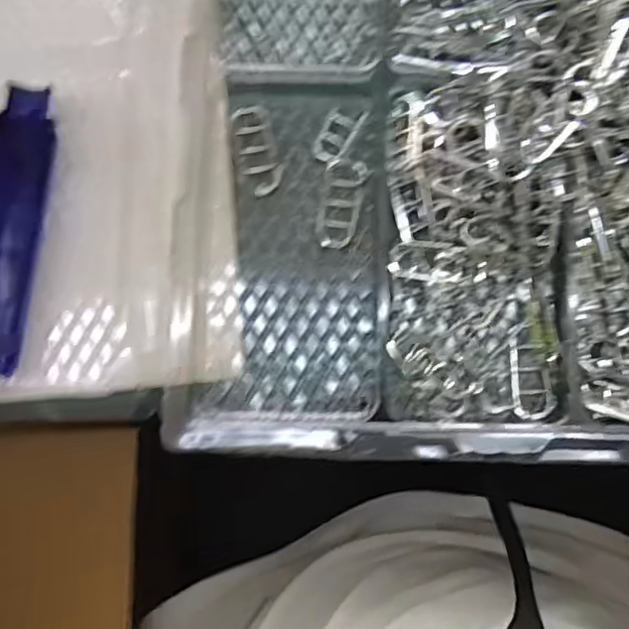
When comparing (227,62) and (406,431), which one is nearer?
(406,431)

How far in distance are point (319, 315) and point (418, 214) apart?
82mm

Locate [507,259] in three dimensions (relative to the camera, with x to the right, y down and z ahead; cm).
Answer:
(11.1, -3.2, 36.2)

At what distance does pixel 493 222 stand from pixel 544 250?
0.107 feet

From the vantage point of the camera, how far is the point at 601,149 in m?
0.349

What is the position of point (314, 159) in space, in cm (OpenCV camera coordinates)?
(0.0, -9.2, 37.7)

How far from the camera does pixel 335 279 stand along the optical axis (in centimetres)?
37.9

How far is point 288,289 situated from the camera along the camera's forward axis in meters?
0.378

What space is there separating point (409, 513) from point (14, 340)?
304mm

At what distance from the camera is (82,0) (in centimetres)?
38.7

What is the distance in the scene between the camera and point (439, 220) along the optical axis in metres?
0.360

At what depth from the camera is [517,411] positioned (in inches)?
14.16

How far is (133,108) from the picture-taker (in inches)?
14.77

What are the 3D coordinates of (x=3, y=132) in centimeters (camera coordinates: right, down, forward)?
(-18.0, -10.6, 37.7)

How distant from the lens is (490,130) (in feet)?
1.160

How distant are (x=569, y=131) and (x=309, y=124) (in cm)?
14.9

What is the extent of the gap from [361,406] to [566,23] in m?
0.251

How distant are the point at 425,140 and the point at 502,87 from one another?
52mm

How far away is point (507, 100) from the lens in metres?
0.349
